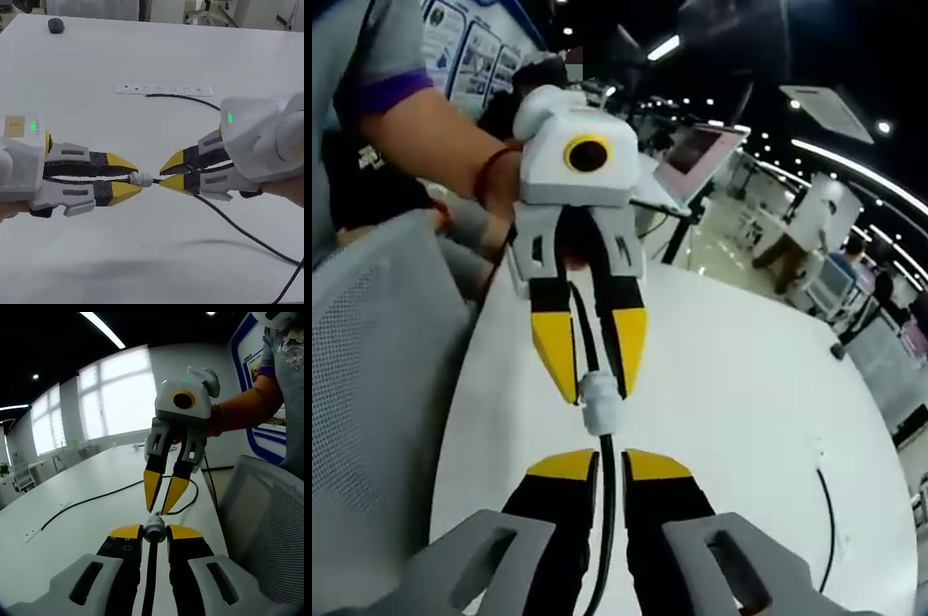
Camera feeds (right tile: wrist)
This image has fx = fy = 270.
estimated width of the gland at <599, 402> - 2.0 centimeters
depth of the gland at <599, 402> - 13.3 centimeters
